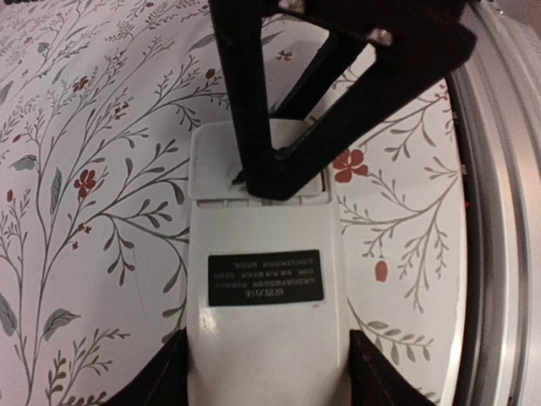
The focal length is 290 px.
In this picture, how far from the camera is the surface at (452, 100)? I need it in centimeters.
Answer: 14.4
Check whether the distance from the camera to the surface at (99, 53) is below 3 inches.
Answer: No.
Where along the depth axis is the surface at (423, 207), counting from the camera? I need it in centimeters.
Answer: 11.6
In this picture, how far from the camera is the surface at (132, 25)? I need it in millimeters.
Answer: 189
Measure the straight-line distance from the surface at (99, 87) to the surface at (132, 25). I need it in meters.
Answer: 0.074
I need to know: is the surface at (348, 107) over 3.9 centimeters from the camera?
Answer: Yes.
